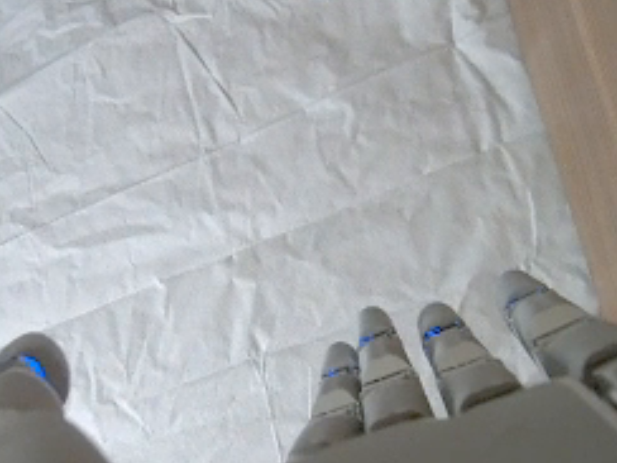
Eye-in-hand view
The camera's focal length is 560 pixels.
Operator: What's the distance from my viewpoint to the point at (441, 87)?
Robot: I'd estimate 62.5 centimetres.
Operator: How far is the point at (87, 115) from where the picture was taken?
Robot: Somewhere near 72.7 centimetres.
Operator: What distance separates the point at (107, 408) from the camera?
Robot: I'd estimate 63.4 centimetres.
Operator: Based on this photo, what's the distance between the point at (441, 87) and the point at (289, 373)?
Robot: Looks like 32.2 centimetres.
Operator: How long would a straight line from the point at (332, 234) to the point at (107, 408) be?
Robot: Around 32.6 centimetres, point to point.
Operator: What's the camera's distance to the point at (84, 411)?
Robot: Estimated at 64.0 centimetres.
